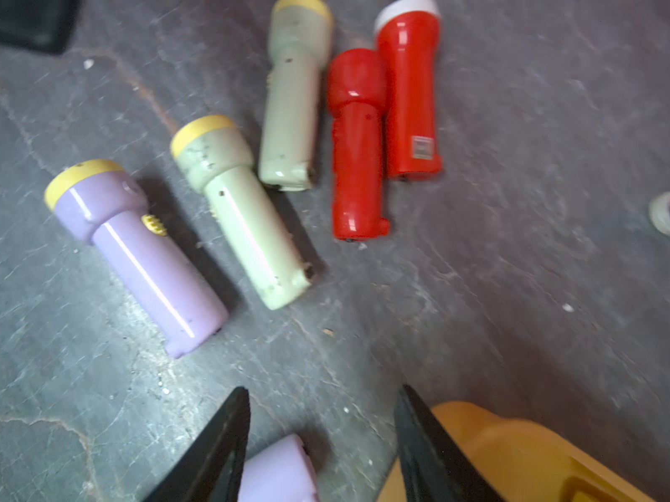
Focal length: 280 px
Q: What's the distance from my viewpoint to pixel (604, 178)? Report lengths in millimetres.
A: Approximately 271 millimetres.
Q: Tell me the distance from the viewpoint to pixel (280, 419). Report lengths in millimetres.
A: Approximately 199 millimetres.
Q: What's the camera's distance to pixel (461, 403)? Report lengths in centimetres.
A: Approximately 22.1 centimetres.
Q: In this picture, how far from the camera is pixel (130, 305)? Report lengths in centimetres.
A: Approximately 18.8 centimetres.
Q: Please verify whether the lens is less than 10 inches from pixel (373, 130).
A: Yes.
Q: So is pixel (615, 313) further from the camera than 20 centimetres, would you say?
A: Yes.
